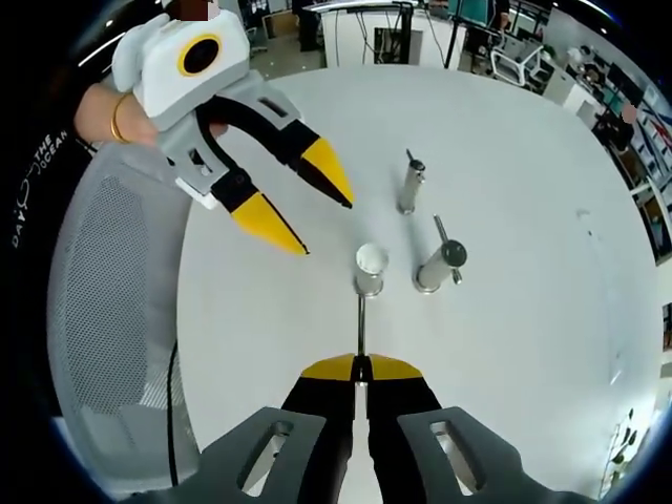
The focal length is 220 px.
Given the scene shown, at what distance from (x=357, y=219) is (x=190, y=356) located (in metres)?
0.22

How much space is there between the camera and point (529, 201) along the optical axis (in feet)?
0.71

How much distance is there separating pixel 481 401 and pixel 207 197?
0.26m

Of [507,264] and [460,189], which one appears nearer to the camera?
[507,264]

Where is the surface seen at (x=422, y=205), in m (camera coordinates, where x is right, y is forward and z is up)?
(0.075, 0.217, 0.052)

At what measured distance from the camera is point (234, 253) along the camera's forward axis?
207 millimetres

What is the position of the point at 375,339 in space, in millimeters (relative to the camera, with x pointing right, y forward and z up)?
(21, 173, -68)

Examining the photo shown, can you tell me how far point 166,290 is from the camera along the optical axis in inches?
9.11

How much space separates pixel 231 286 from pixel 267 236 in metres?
0.11

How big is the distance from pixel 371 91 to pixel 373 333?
0.37m

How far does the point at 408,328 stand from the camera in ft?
0.57

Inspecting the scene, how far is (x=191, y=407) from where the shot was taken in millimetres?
147

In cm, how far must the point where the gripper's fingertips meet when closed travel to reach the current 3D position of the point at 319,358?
5.7

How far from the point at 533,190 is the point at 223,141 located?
1.555 feet

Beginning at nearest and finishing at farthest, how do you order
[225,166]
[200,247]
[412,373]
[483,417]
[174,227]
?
[412,373], [225,166], [483,417], [200,247], [174,227]

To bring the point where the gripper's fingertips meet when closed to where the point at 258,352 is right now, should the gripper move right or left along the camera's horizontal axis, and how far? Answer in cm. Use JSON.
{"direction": "left", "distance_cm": 8.4}

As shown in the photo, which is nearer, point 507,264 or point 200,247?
point 507,264

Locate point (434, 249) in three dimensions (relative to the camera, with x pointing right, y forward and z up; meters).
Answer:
(0.079, 0.199, 0.006)

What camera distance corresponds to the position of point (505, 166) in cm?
23.8

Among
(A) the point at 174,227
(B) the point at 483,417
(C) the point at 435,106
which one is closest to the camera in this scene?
(B) the point at 483,417

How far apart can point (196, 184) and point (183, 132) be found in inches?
1.61

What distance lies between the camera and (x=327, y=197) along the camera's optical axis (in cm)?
22.4

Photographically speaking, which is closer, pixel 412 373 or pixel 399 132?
pixel 412 373

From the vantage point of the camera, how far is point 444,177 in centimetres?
23.0

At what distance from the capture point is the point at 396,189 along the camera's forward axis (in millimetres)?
225

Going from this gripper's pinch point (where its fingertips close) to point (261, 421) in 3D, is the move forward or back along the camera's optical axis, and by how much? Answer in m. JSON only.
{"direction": "back", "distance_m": 0.076}

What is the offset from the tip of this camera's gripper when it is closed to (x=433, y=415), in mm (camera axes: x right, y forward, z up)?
(22, -73, 12)
